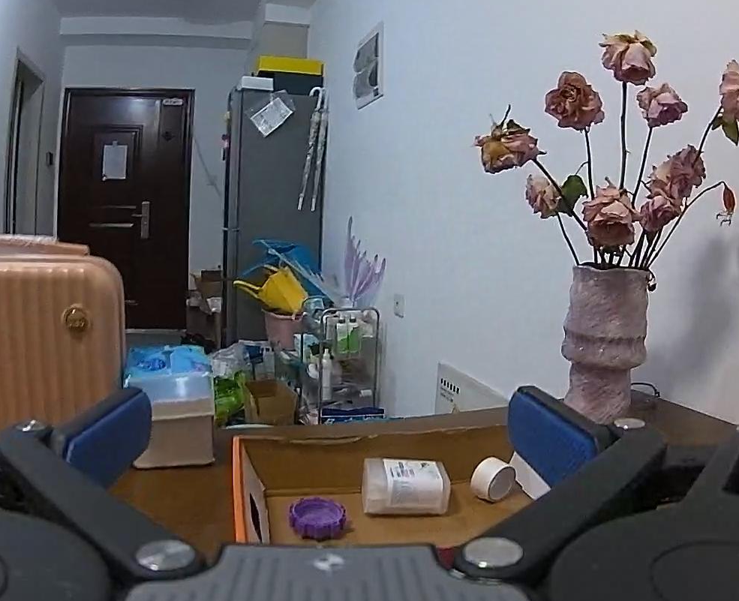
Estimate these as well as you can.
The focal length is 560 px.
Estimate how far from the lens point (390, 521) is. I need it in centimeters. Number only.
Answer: 52.2
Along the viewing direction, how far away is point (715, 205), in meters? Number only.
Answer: 0.793
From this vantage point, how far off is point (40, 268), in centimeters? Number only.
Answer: 52.4
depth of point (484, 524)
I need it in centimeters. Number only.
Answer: 52.1
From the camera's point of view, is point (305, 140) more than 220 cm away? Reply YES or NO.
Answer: YES
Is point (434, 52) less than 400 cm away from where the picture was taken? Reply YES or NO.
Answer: YES
